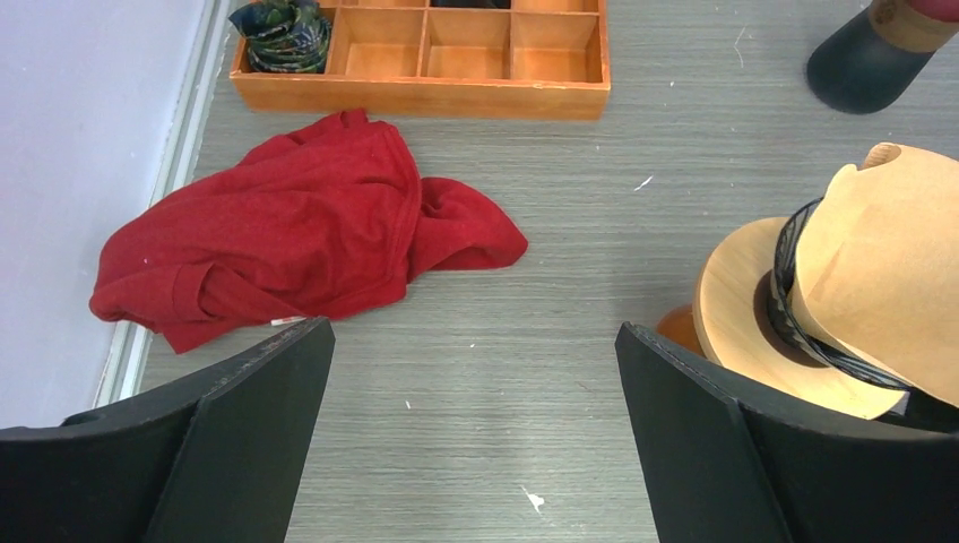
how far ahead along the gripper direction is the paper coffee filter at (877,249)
0.051 meters
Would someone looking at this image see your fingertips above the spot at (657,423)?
Yes
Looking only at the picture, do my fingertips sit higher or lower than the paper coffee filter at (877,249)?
Lower
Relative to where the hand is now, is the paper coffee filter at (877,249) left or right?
Right
